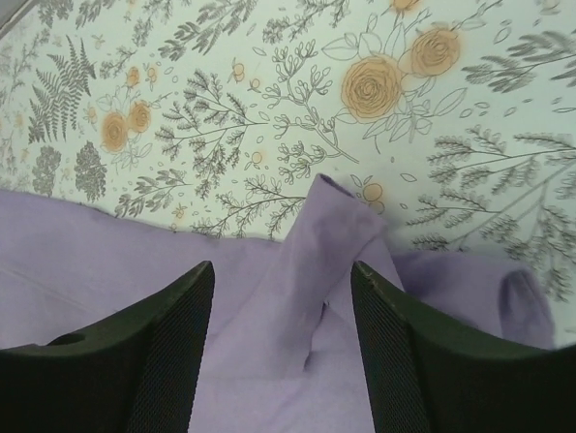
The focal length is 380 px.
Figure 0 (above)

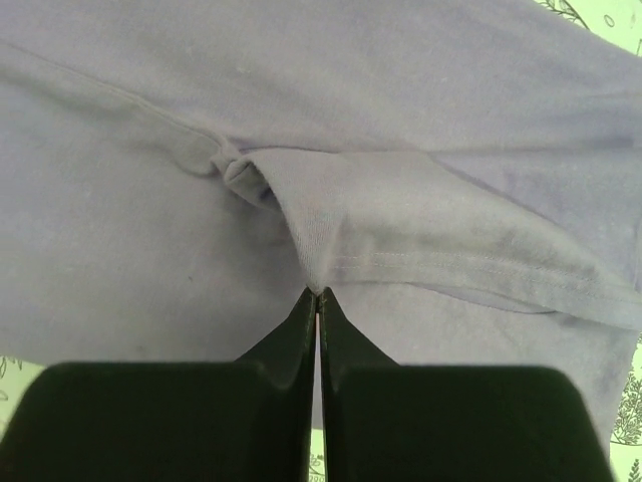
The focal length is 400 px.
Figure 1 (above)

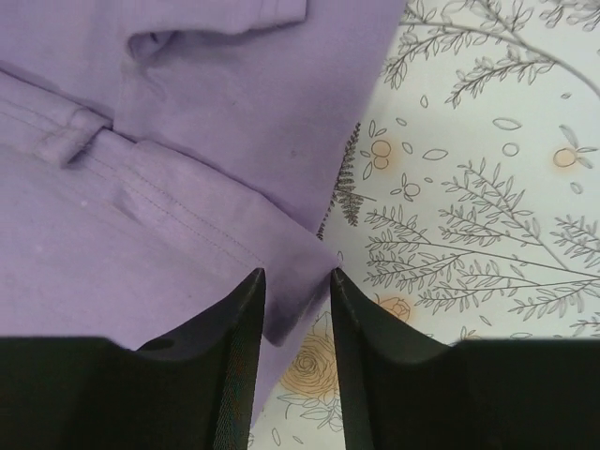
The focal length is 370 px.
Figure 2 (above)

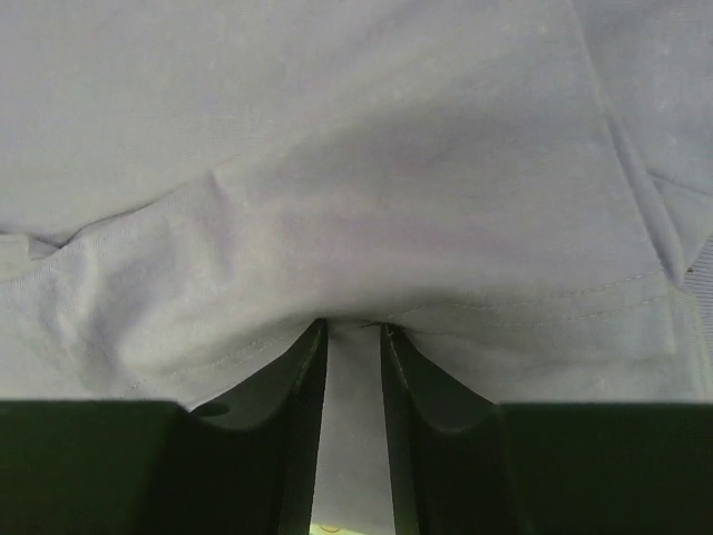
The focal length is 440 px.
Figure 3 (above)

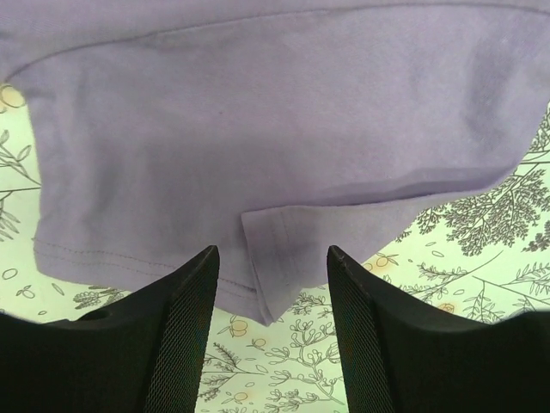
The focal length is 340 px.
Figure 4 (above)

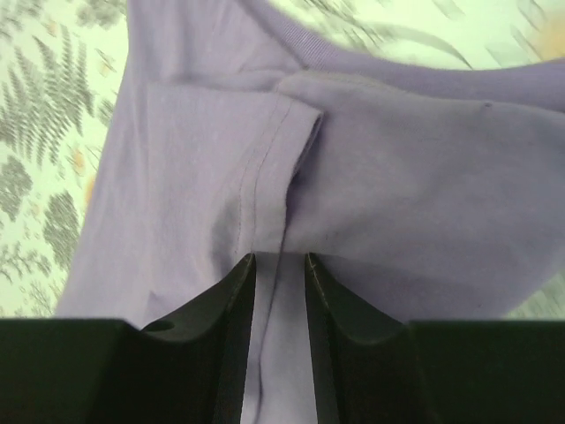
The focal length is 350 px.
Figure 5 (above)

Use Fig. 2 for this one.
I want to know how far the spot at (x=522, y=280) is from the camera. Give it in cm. 17.3 cm
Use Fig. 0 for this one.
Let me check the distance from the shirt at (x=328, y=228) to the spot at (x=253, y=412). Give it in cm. 18.4 cm
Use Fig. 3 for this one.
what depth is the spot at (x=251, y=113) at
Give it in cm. 15.0 cm
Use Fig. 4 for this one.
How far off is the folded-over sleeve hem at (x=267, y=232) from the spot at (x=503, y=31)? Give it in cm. 13.1 cm
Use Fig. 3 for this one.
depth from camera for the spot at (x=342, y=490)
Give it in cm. 16.3 cm
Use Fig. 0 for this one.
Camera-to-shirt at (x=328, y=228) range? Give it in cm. 21.5 cm
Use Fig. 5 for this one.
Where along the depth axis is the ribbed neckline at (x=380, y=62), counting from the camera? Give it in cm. 13.0 cm
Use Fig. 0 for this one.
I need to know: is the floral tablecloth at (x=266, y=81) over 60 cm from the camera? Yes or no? no
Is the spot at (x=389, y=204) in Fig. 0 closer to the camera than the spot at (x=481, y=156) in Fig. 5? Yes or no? no
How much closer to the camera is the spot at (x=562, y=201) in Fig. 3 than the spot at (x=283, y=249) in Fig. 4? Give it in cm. 5.3 cm
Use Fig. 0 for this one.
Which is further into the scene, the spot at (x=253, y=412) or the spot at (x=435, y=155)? the spot at (x=253, y=412)
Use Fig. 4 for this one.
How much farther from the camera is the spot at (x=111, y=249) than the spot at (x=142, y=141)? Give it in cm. 2.2 cm
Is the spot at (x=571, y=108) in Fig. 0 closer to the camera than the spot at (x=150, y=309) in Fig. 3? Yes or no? no
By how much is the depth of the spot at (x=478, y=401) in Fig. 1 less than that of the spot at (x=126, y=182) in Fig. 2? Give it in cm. 14.4 cm
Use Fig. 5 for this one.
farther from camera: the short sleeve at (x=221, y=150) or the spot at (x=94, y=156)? the spot at (x=94, y=156)
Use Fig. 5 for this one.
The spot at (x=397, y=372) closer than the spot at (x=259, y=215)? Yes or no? yes
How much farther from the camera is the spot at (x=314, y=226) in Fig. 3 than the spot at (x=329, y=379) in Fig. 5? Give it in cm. 7.3 cm
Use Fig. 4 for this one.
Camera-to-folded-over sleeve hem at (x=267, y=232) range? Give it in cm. 16.7 cm
